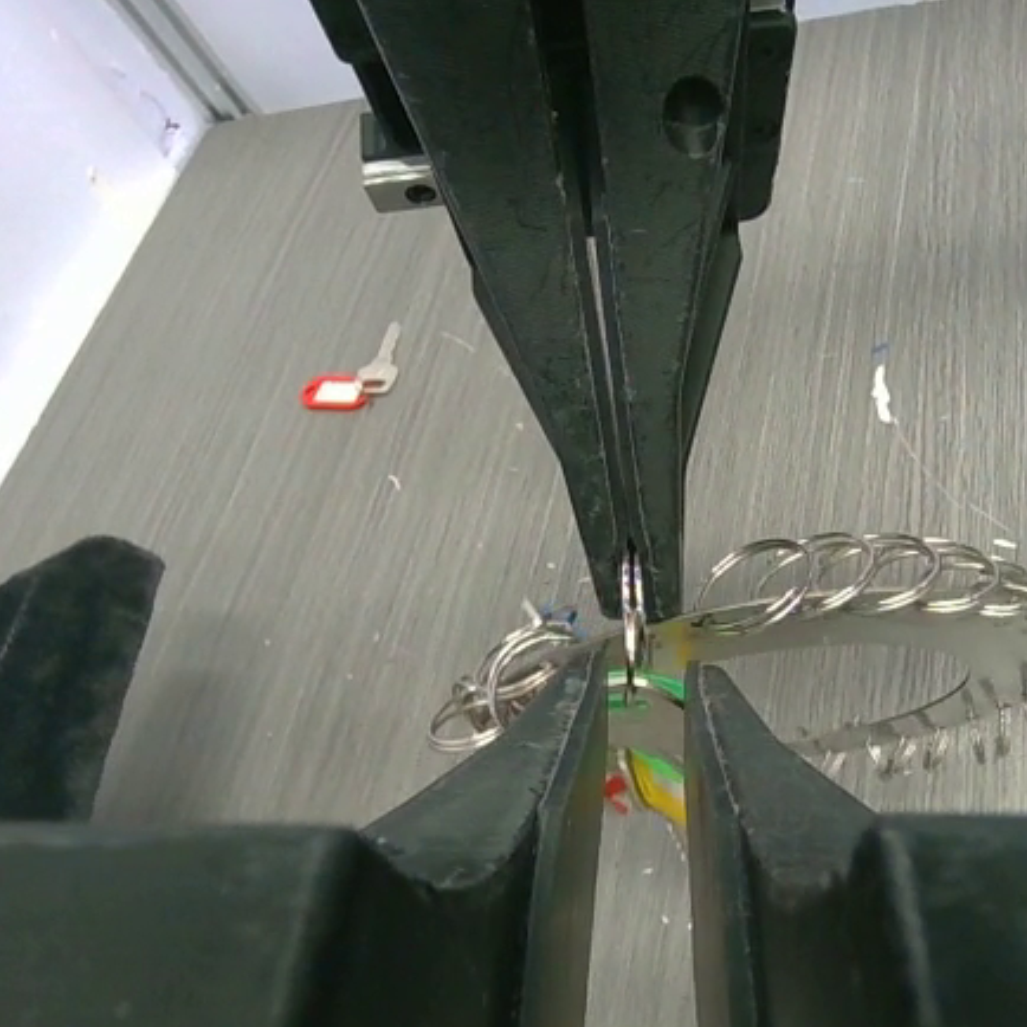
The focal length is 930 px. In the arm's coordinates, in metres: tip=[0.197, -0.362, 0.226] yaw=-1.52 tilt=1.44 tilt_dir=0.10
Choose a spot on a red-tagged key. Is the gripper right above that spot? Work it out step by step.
Red-tagged key: pixel (330, 393)
Where the gripper would land: (654, 693)
Offset right in the image ≈ -0.259 m
Offset up in the image ≈ 0.295 m
Image right, in the arm's axes = (cos(yaw), sin(yaw)) = (cos(-1.52), sin(-1.52)) = (0.051, -0.999)
Image up, in the arm's axes = (-sin(yaw), cos(yaw)) = (0.999, 0.051)
Move = offset right · image right + offset up · image up = -0.259 · (0.051, -0.999) + 0.295 · (0.999, 0.051) = (0.281, 0.274) m
Target = tip + move = (0.197, -0.362) + (0.281, 0.274) = (0.478, -0.088) m
Length of the move = √(0.281² + 0.274²) = 0.392 m
Lined up (within 0.02 m)? 0.392 ≥ 0.02, so no
